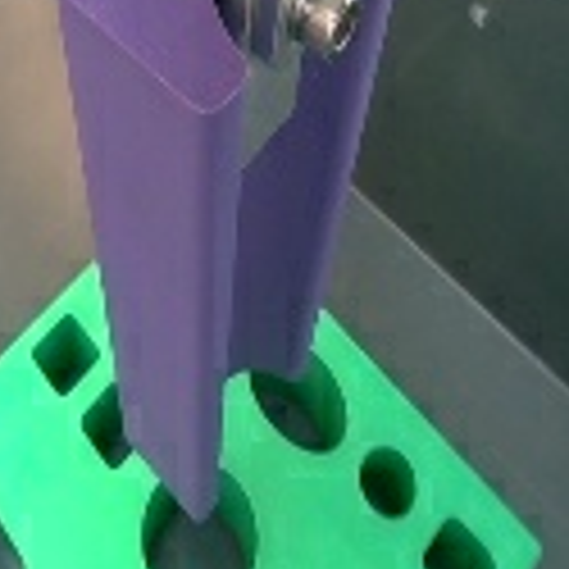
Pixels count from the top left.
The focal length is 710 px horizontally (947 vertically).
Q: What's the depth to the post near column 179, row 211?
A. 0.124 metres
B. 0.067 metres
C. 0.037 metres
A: A.
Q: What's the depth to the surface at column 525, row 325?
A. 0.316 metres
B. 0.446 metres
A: B.
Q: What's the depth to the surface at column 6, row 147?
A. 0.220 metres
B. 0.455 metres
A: B.
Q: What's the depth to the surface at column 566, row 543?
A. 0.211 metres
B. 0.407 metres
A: B.
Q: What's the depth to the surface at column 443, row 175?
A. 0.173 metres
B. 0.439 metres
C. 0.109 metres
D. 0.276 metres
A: B.
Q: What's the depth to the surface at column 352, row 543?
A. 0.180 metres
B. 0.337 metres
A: B.
